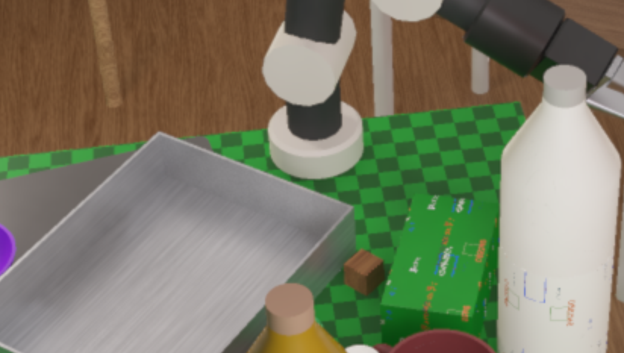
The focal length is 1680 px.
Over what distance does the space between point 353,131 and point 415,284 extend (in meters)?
0.250

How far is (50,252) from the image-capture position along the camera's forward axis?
1494 millimetres

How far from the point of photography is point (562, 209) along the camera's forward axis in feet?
4.004

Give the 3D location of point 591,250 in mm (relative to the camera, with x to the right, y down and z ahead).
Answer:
(209, 55, 1253)

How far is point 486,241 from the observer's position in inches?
56.31

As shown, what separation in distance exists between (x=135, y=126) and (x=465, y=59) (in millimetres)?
584

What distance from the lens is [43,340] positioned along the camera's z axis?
1.458 metres

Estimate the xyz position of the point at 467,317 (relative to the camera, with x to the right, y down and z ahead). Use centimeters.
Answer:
(12.6, 11.4, 136.6)

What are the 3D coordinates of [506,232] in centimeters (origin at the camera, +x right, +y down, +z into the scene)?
(14.7, 4.2, 127.2)

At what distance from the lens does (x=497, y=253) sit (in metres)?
1.494

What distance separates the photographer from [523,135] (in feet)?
4.032

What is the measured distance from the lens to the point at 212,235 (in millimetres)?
1548

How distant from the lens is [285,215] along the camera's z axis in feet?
5.079

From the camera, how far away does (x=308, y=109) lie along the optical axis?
1571mm
